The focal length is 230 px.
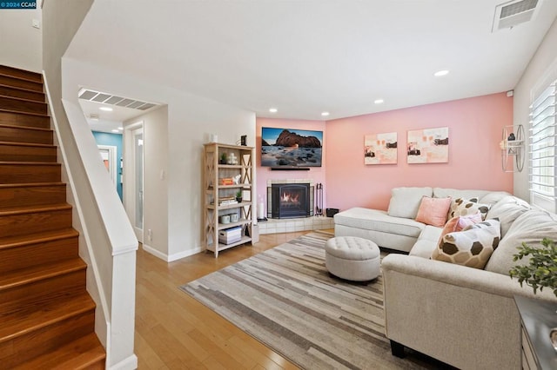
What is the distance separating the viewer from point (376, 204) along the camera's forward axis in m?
4.67

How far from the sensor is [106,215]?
4.71 feet

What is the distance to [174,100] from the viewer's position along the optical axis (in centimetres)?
322

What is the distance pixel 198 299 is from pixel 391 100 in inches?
155

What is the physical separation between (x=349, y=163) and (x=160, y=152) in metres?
3.65

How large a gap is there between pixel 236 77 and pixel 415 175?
3.52m

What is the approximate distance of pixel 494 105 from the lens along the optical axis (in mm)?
3477

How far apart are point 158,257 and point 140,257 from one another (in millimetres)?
274

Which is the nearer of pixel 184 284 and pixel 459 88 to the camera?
pixel 184 284

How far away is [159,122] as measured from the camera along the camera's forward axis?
3336 millimetres

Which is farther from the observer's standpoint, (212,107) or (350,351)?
(212,107)

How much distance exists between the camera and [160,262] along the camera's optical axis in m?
3.18

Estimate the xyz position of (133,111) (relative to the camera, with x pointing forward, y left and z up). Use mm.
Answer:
(3627, 2289, 1162)

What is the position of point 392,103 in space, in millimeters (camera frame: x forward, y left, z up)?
(3957, -1958, 1403)

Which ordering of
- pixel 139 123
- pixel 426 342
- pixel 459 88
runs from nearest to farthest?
pixel 426 342, pixel 459 88, pixel 139 123

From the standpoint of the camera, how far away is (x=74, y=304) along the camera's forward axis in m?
1.50

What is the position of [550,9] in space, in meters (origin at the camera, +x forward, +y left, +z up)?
(1.71, -2.02, 1.31)

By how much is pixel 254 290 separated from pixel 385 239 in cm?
218

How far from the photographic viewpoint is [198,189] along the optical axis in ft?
11.7

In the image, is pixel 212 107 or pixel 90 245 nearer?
pixel 90 245

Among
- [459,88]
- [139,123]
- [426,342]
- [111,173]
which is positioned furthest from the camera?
[111,173]

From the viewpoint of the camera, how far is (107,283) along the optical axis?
4.59 ft

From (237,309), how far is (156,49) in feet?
8.38
